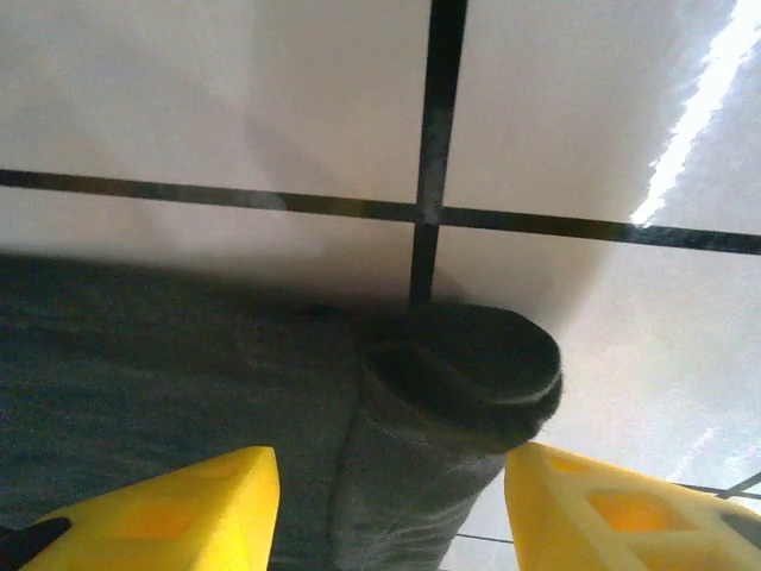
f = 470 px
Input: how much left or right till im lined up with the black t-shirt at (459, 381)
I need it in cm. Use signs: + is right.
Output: 1.3
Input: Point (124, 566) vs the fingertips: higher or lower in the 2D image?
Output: lower
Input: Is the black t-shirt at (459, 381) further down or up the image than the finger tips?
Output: up
